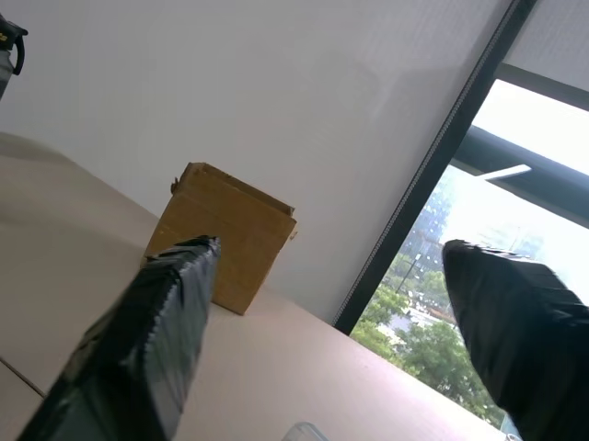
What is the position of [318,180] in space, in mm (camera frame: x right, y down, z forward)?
(67, -93, 837)

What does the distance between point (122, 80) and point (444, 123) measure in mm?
750

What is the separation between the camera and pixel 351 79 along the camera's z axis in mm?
829

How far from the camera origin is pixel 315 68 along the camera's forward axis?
826 millimetres

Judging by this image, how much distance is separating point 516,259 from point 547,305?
15mm

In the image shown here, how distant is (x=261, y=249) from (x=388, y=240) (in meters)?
0.473

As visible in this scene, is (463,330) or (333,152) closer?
(463,330)

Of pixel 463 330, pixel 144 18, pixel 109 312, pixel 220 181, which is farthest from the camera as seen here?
pixel 144 18

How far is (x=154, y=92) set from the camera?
828mm

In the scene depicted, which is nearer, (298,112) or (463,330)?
(463,330)

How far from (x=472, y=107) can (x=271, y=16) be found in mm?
495

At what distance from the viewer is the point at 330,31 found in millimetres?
818

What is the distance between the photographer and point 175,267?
0.235 ft

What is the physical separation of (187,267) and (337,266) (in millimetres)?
758

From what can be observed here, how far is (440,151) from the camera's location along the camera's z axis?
2.696 feet

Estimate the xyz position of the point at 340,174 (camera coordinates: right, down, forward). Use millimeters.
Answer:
(115, -108, 838)

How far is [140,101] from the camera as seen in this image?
83.2 centimetres

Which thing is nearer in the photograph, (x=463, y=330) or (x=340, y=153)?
(x=463, y=330)

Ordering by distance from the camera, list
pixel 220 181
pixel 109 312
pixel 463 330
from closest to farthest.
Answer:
pixel 109 312, pixel 463 330, pixel 220 181

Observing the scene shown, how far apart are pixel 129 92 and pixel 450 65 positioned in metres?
0.741

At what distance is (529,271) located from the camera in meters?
0.071

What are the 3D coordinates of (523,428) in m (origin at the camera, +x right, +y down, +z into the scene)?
(0.044, 0.040, 0.068)

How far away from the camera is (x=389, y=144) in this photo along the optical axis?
838 mm
